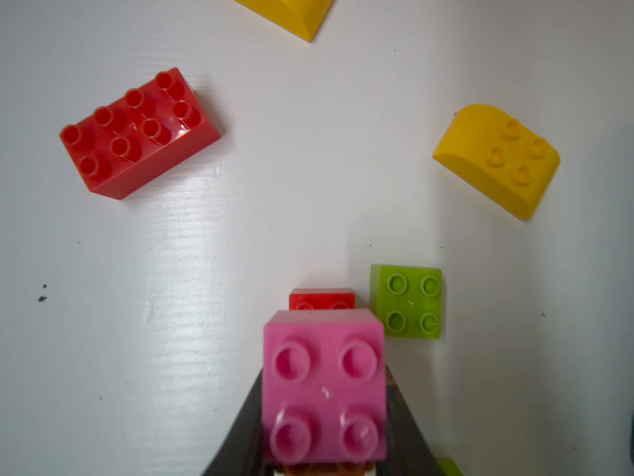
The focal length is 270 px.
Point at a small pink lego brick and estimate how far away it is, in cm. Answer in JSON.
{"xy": [324, 396], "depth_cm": 6.6}
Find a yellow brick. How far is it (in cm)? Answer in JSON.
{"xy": [490, 149], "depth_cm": 13.5}
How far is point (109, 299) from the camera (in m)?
0.138
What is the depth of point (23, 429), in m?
0.132
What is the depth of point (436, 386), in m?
0.145
